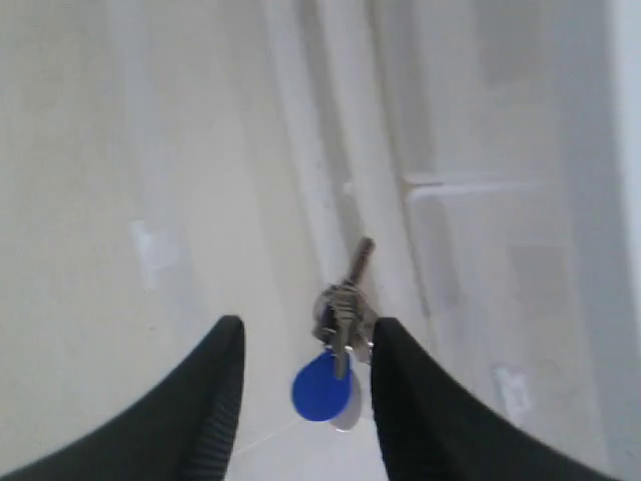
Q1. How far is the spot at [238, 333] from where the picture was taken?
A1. Around 4.2 inches.

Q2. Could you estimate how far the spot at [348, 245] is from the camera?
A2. Around 14.7 inches.

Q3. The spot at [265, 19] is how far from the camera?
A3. Around 13.5 inches.

